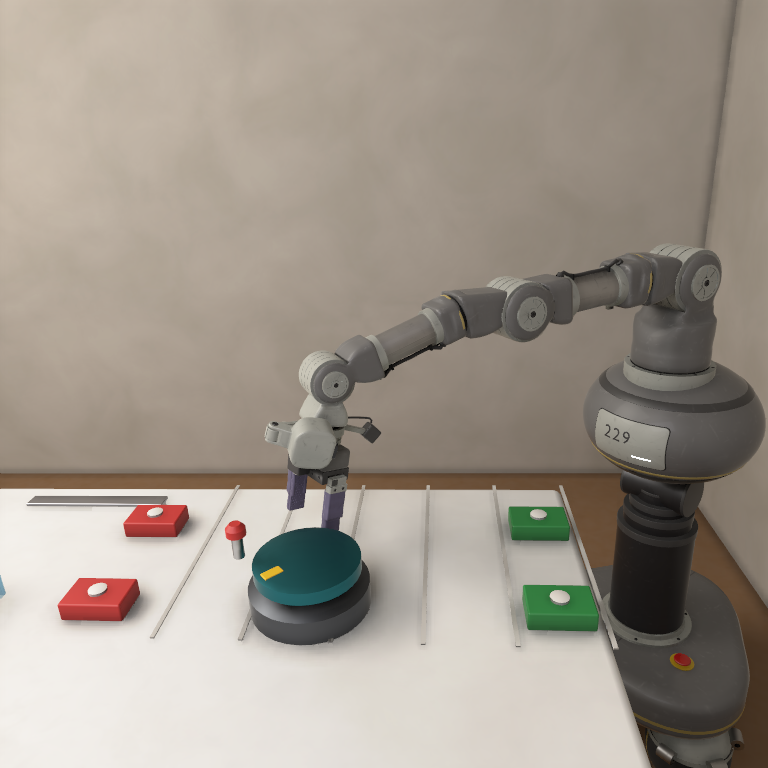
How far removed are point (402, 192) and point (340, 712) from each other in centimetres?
190.3

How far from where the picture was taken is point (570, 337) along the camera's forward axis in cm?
245.9

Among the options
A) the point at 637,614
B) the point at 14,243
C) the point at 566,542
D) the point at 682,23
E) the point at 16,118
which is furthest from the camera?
the point at 14,243

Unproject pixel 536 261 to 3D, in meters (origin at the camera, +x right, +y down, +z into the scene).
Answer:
(0.556, -0.447, 2.366)

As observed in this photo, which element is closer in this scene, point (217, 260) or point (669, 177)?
point (669, 177)

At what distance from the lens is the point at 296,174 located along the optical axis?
2.323m

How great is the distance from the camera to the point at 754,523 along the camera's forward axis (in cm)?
195.8

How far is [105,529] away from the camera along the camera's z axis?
1.115m

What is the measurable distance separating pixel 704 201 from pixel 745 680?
158.3 cm

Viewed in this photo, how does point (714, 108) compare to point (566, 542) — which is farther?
point (714, 108)

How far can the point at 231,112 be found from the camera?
89.19 inches

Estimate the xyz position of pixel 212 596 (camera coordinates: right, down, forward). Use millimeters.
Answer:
(-248, 307, 938)

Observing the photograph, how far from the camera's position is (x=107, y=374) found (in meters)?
2.671

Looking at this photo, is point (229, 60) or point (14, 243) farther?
point (14, 243)

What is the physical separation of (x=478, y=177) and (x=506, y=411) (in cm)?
90.4

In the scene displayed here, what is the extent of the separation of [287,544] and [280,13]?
190.8cm

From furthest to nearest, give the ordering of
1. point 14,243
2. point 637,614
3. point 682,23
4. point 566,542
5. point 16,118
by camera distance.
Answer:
1. point 14,243
2. point 16,118
3. point 682,23
4. point 637,614
5. point 566,542

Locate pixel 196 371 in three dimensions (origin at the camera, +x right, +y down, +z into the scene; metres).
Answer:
(-0.761, -0.051, 2.634)

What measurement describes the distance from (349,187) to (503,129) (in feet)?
1.861

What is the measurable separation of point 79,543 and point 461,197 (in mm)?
1726

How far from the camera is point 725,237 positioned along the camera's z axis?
213.3 cm

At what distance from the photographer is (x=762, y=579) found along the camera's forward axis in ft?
6.275

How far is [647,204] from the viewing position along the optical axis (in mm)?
2265
